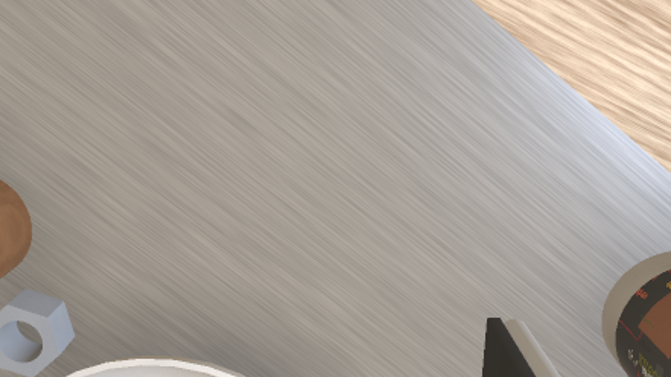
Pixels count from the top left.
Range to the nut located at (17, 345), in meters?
Measured from the camera, the nut located at (17, 345) is 0.286m away.

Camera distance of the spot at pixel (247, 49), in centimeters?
The z-distance from the camera to the spot at pixel (247, 49) is 25.6cm.

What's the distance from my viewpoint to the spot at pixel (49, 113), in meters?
In camera coordinates, the spot at pixel (49, 113) has a depth of 0.264m.

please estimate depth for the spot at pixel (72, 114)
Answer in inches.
The estimated depth of the spot at pixel (72, 114) from the camera is 10.4in.

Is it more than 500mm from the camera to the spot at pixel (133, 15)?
No

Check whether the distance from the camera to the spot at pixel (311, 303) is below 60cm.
Yes

